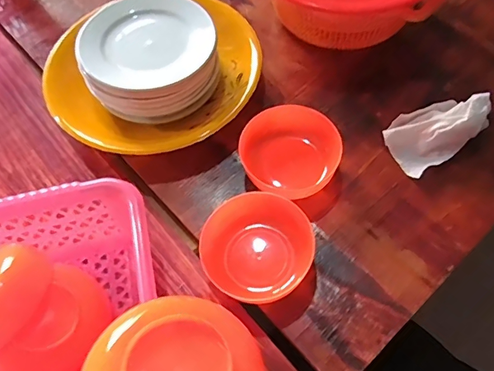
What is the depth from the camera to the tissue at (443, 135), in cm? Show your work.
Edge pixels: (391, 156), (490, 96)
Real size across the line of sight ~ 12.5 cm
Size in the image = sqrt((490 - 391)**2 + (156 - 96)**2) = 116 px
Focal length ~ 450 px
Depth = focal length * real size / size in the image = 450 * 12.5 / 116 = 48.5 cm
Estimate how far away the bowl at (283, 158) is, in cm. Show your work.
Edge pixels: (237, 152), (343, 152)
Real size across the line of sight ~ 11.1 cm
Size in the image = 343 - 237 = 106 px
Depth = focal length * real size / size in the image = 450 * 11.1 / 106 = 47.1 cm
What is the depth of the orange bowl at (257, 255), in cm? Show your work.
Edge pixels: (198, 248), (315, 248)
Real size across the line of sight ~ 11.3 cm
Size in the image = 315 - 198 = 117 px
Depth = focal length * real size / size in the image = 450 * 11.3 / 117 = 43.5 cm
